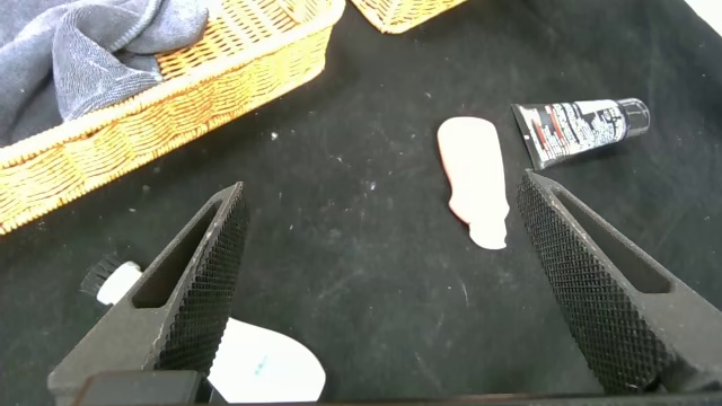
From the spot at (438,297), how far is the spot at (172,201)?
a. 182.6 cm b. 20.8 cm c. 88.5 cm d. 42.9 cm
b

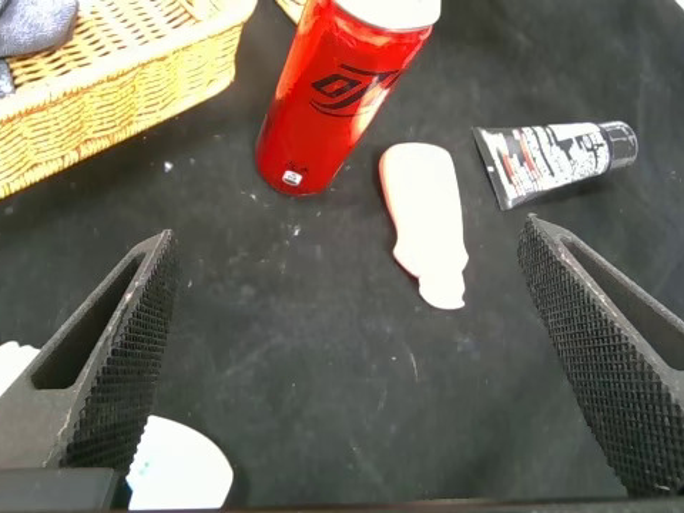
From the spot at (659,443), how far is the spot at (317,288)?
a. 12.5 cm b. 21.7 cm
b

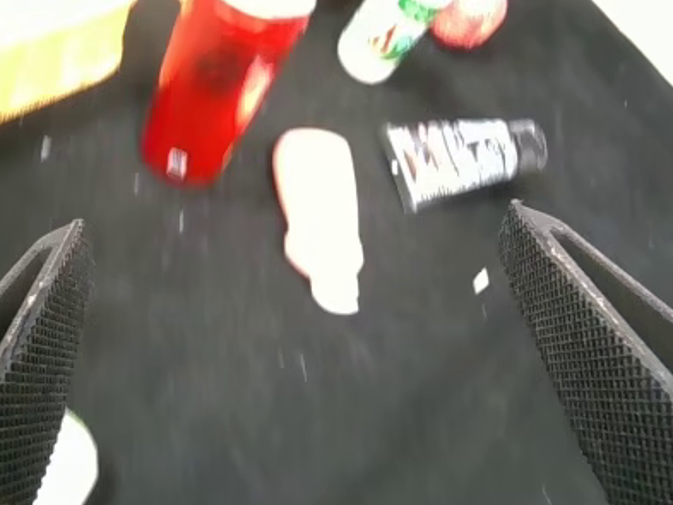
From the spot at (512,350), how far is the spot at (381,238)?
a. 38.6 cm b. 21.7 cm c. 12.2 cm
c

